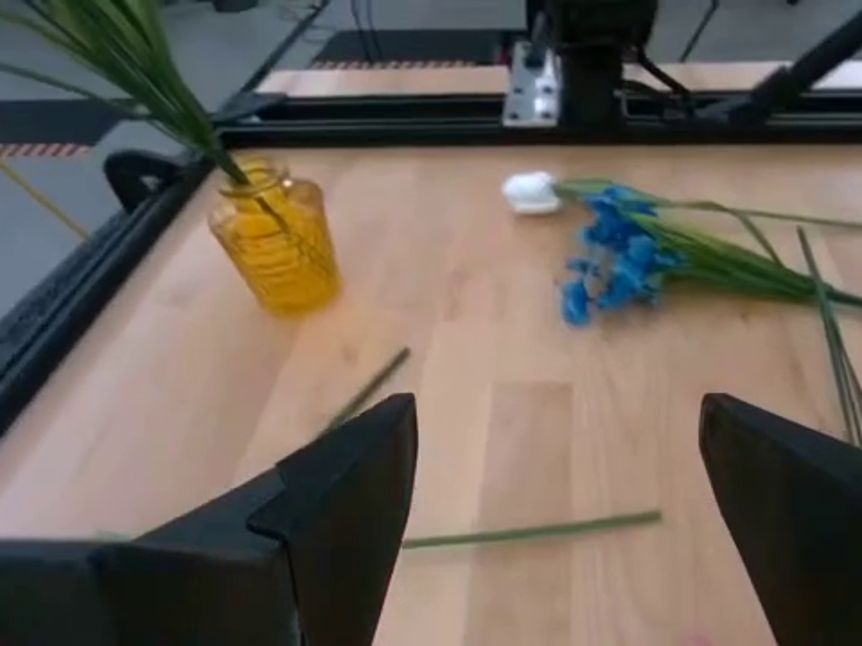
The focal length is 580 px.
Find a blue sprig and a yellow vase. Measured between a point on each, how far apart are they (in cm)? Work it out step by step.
Blue sprig: at (611, 270), depth ~ 39.5 cm
Yellow vase: at (273, 235), depth ~ 36.5 cm
Offset across the image ~ 21.8 cm
Depth offset = 39.5 - 36.5 = 3.0 cm
Distance = sqrt(offset across the image**2 + depth offset**2) = sqrt(21.8**2 + 3.0**2) = 22.0 cm
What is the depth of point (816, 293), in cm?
38.3
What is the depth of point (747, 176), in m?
0.499
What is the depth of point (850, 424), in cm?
32.3
